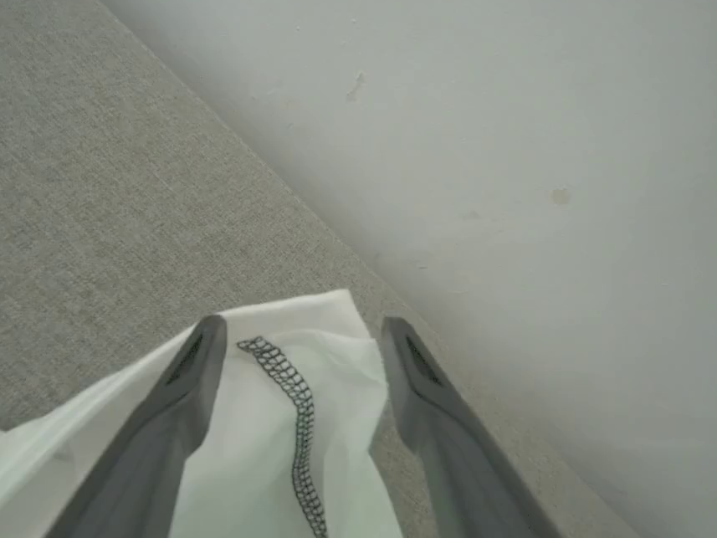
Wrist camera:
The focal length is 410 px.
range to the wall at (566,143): 216 millimetres.
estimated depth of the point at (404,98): 238 millimetres.
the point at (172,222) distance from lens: 165 millimetres.
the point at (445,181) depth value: 262 millimetres.
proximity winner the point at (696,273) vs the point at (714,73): The point at (714,73).
